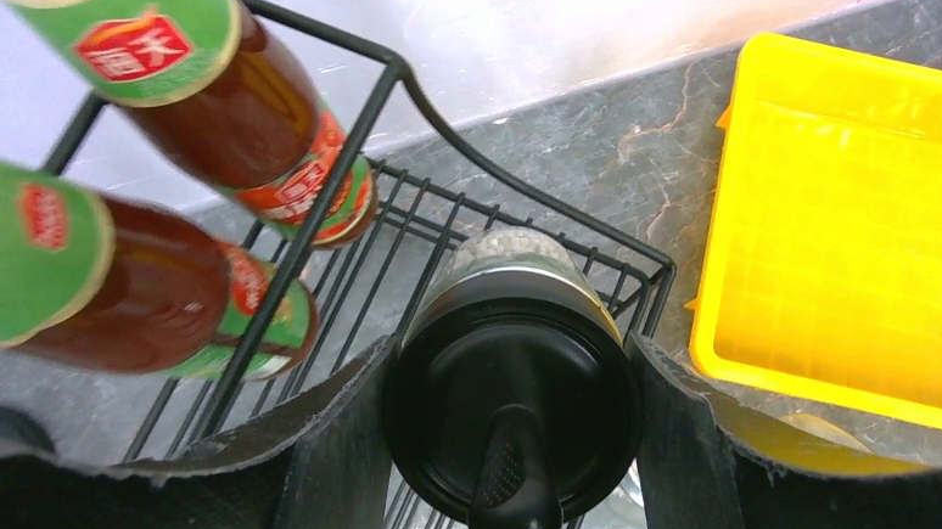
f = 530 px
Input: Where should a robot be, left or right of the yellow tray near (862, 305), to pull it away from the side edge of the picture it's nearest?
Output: left
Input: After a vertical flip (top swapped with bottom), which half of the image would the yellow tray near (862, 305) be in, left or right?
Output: right
